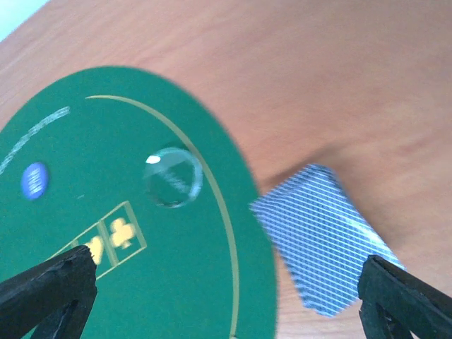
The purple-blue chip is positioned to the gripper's left.
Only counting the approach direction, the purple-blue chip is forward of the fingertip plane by 238 millimetres.
